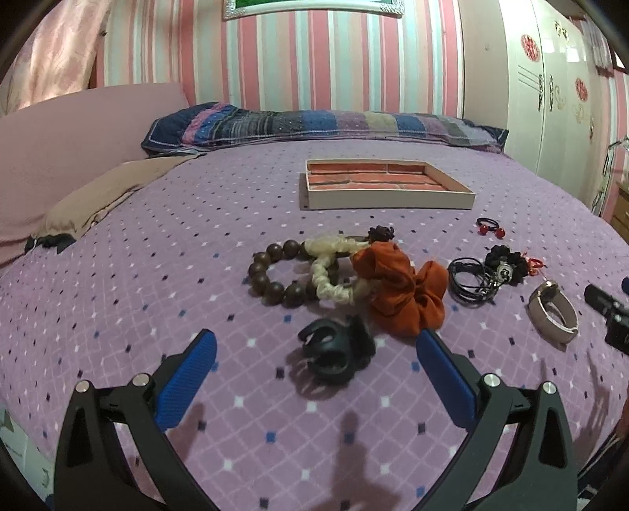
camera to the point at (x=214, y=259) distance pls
Maybe 0.286 meters.
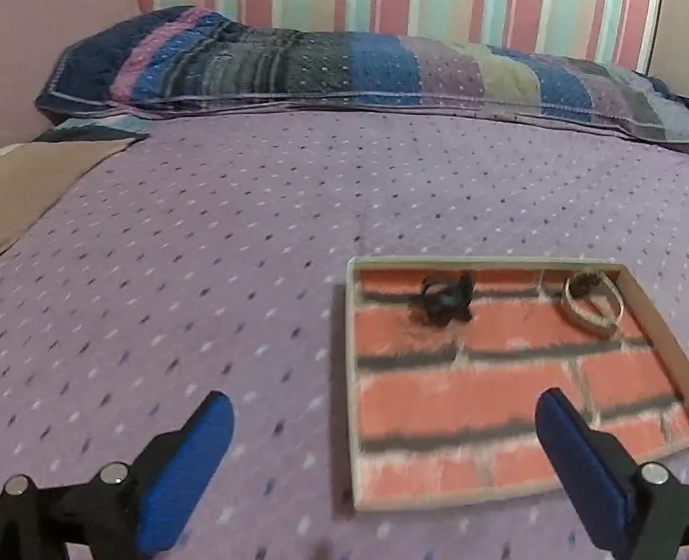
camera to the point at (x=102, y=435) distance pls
Maybe 0.264 meters.
